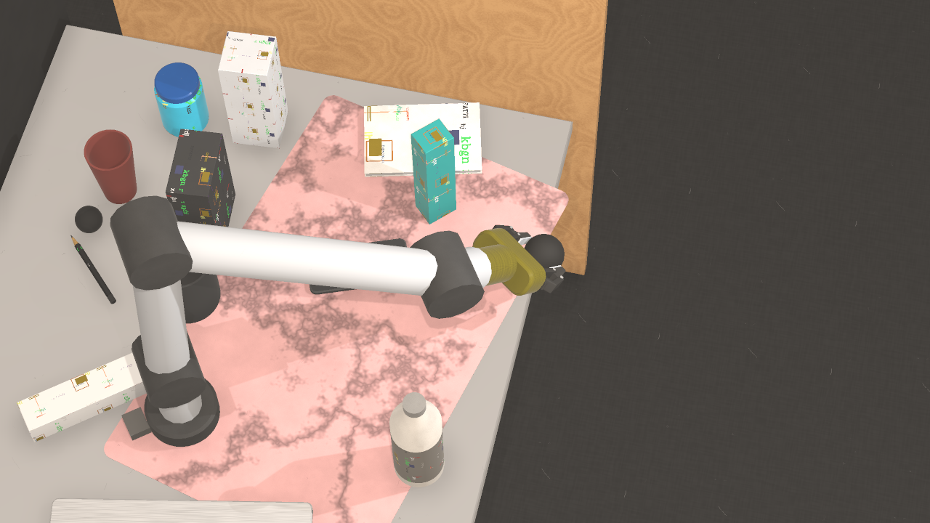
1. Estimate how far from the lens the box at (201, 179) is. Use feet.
Approximately 9.3 feet.
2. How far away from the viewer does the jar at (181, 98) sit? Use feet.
The depth is 9.8 feet.
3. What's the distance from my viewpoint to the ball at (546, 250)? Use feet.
Its depth is about 9.3 feet.
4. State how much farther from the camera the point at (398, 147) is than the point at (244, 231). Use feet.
1.8 feet, approximately.
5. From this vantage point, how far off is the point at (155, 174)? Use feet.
10.0 feet.
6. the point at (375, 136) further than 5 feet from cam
yes
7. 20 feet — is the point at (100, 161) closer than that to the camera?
yes
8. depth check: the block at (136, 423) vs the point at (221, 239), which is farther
The more distant is the block at (136, 423).
